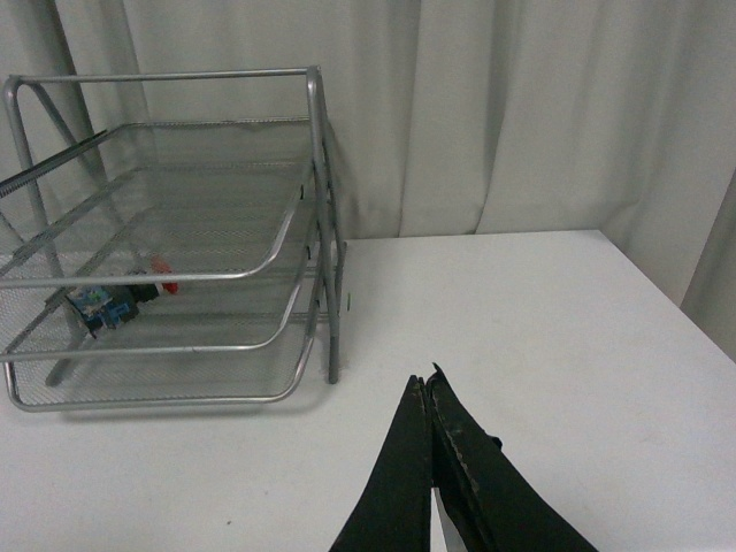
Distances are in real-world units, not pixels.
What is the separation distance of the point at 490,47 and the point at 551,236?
0.293m

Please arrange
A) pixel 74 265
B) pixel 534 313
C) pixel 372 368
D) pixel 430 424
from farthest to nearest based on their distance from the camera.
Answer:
1. pixel 534 313
2. pixel 372 368
3. pixel 74 265
4. pixel 430 424

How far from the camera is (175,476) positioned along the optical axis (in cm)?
36.6

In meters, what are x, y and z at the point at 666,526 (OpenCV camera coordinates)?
(0.211, 0.174, 0.322)

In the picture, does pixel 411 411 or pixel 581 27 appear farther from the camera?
pixel 581 27

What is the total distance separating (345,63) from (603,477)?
1.649ft

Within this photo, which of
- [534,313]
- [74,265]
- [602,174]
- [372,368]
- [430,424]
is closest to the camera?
[430,424]

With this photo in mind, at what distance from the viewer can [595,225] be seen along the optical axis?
2.271ft

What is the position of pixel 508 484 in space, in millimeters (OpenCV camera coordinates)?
(21, 30, 67)

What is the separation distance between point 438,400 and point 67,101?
2.077ft

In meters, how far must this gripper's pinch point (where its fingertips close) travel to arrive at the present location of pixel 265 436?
0.332

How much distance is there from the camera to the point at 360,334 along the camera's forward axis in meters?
0.512

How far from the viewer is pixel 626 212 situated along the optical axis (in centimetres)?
67.5

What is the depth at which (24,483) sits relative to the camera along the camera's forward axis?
1.204ft

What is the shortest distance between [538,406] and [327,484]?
0.667 feet

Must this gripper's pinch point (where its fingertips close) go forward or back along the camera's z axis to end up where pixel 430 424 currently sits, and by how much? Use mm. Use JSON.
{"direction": "back", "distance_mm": 20}

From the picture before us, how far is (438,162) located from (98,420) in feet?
1.622

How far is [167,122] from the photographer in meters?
0.569

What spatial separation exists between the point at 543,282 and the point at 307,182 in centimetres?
35.0

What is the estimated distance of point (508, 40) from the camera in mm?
540

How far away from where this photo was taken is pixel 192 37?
0.519 metres

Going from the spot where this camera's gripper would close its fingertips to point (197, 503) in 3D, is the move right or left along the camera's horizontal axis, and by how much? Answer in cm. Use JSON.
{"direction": "left", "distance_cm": 13.8}

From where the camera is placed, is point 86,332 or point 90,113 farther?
point 90,113

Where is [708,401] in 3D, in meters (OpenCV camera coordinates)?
(0.313, 0.111, 0.417)

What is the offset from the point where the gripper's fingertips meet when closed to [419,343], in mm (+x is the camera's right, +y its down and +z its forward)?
(47, 44, 396)

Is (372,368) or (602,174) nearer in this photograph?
(372,368)

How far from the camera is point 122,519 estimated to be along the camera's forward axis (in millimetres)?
338
